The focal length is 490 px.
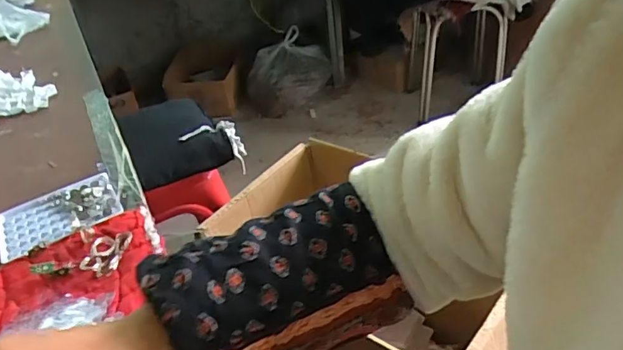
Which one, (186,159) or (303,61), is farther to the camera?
(303,61)

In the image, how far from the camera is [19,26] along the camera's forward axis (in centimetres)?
107.8

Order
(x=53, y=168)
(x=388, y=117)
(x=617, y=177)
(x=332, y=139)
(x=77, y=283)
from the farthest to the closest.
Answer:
(x=388, y=117) → (x=332, y=139) → (x=53, y=168) → (x=77, y=283) → (x=617, y=177)

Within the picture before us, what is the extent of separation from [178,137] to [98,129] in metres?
0.359

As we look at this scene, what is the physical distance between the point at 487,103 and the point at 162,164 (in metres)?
0.798

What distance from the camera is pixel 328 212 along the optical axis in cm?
34.7

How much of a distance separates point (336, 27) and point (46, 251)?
5.528ft

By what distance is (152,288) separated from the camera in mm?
286

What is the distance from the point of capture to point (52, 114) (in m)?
0.773

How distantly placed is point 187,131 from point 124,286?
0.643m

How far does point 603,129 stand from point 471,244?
0.361 feet

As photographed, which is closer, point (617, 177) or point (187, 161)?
point (617, 177)

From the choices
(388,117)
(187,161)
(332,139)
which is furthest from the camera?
(388,117)

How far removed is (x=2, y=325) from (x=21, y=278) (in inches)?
1.98

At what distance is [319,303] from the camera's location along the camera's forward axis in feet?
1.031

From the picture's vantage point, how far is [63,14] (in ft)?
4.077

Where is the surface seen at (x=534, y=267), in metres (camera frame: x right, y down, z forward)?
(0.103, 0.043, 0.226)

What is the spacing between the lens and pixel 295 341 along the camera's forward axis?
12.18 inches

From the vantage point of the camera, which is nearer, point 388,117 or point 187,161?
point 187,161

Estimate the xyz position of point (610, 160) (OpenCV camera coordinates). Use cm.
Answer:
(12.1, -0.6, 20.1)

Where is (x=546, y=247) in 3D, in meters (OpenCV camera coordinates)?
(0.105, 0.032, 0.220)

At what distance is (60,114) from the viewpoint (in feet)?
2.522

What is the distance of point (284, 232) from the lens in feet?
1.080
